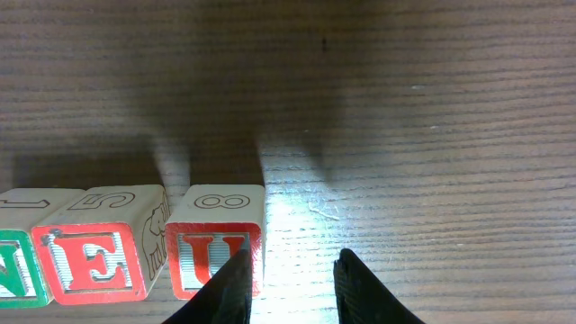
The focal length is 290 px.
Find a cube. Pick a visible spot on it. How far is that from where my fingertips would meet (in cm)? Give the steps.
Where the fingertips would meet: at (286, 265), depth ≈ 9.5 cm
Cube: at (217, 223), depth ≈ 9.1 cm
Forward = object depth − fingertip depth = 9.1 − 9.5 = -0.4 cm
Right of the fingertips ≈ -2.2 cm
Down from the fingertips ≈ -1.5 cm
Total distance = √(forward² + right² + down²) = √((-0.4)² + (-2.2)² + (-1.5)²) = 2.7 cm
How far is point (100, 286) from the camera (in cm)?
9.4
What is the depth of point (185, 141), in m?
0.111
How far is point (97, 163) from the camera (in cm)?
11.2
